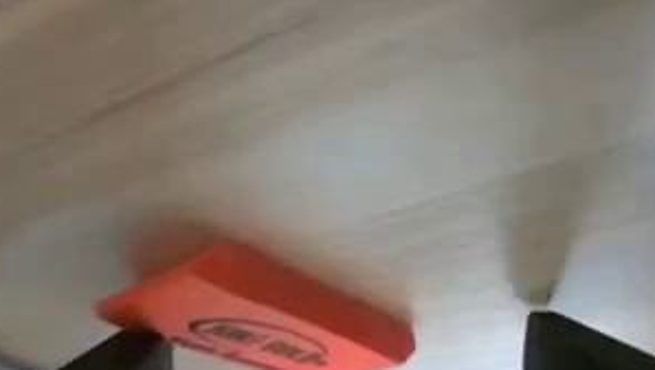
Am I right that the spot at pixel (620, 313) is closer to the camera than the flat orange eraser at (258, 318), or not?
No.
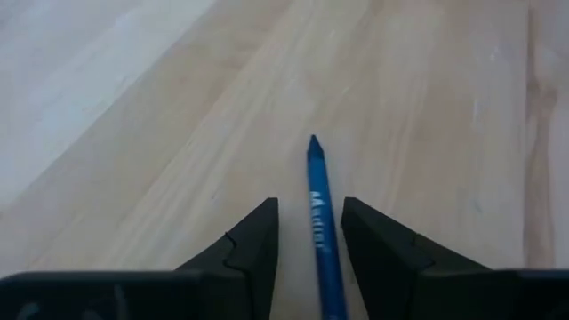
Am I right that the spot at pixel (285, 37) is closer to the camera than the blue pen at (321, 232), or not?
No.
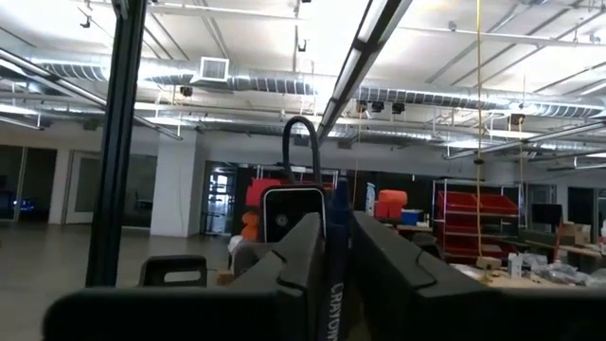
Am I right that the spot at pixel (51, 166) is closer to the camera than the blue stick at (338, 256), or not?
No.
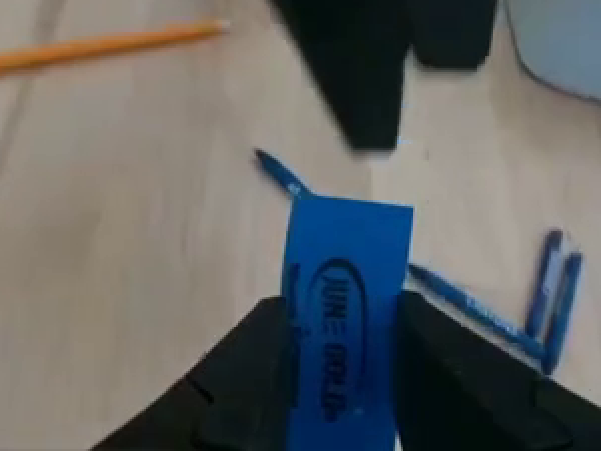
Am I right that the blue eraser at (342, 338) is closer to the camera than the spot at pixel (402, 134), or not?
Yes.
